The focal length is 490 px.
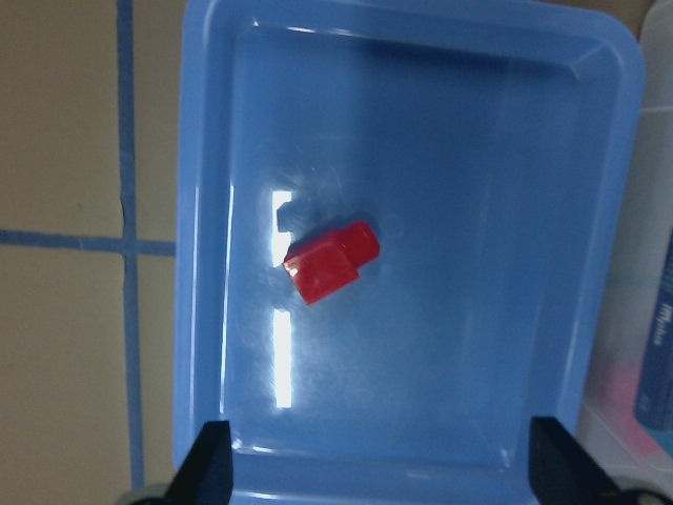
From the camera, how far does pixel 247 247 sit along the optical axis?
319mm

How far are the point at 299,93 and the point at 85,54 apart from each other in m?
0.130

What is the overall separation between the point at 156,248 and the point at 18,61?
0.451ft

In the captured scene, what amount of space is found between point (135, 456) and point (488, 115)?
1.112ft

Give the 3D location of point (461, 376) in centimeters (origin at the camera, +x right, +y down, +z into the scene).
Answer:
(8.5, 8.5, 34.2)

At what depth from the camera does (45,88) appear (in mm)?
297

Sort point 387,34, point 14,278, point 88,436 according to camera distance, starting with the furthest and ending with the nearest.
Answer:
point 88,436
point 14,278
point 387,34

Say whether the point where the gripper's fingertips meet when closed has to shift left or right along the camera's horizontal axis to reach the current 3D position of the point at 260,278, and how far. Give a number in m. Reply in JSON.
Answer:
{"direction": "left", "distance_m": 0.065}

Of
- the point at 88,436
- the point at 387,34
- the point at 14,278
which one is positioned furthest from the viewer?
the point at 88,436

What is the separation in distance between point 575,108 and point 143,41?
10.55 inches

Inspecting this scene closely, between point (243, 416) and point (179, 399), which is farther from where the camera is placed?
point (243, 416)

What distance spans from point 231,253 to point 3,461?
23.2 centimetres

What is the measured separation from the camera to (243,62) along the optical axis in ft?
0.965

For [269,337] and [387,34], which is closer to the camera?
[387,34]

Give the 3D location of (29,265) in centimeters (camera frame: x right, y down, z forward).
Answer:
(-20.4, 0.7, 32.0)

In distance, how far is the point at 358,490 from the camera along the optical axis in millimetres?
339

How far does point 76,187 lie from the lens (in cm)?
31.0

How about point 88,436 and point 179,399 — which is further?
point 88,436

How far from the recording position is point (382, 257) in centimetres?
32.4

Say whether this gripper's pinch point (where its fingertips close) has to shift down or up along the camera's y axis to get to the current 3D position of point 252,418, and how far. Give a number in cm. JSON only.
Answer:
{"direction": "down", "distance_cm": 5.8}

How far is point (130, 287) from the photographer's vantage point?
325mm

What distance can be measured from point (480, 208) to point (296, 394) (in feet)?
0.585

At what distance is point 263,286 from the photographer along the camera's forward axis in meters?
0.325

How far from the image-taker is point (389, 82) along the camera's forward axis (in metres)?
0.300

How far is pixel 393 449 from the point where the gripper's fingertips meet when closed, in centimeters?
21.1

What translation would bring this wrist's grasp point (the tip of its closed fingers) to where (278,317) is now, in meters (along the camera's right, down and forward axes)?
(-0.054, -0.015, 0.170)

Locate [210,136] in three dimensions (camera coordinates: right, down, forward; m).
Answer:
(-0.075, -0.069, 0.284)
